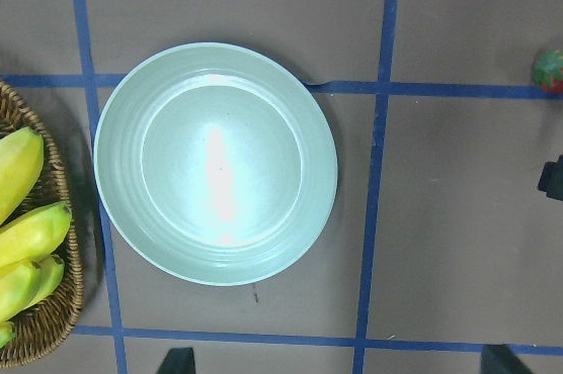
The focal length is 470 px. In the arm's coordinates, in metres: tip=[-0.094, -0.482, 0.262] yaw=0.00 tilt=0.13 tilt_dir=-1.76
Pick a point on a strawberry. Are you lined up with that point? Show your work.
Strawberry: pixel (556, 69)
Where the gripper would land: (330, 192)
Gap right in the image ≈ 0.163 m
Gap up in the image ≈ 0.092 m
Image right, in the arm's axes = (cos(yaw), sin(yaw)) = (cos(0.00), sin(0.00)) = (1.000, 0.000)
Image up, in the arm's axes = (-sin(yaw), cos(yaw)) = (0.000, 1.000)
Move = gap right × image right + gap up × image up = 0.163 × (1.000, 0.000) + 0.092 × (0.000, 1.000) = (0.163, 0.092) m
New position = tip + move = (-0.094, -0.482) + (0.163, 0.092) = (0.069, -0.390) m
Distance to move = √(0.163² + 0.092²) = 0.187 m
Lined up (within 0.02 m)? 0.187 ≥ 0.02, so no
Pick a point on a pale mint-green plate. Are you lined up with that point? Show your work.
Pale mint-green plate: pixel (217, 161)
Where the gripper would land: (330, 192)
Gap right in the image ≈ -0.094 m
Gap up in the image ≈ 0.024 m
Image right, in the arm's axes = (cos(yaw), sin(yaw)) = (cos(0.00), sin(0.00)) = (1.000, 0.000)
Image up, in the arm's axes = (-sin(yaw), cos(yaw)) = (0.000, 1.000)
Move = gap right × image right + gap up × image up = -0.094 × (1.000, 0.000) + 0.024 × (0.000, 1.000) = (-0.094, 0.024) m
New position = tip + move = (-0.094, -0.482) + (-0.094, 0.024) = (-0.188, -0.458) m
Distance to move = √((-0.094)² + 0.024²) = 0.097 m
Lined up (within 0.02 m)? 0.097 ≥ 0.02, so no
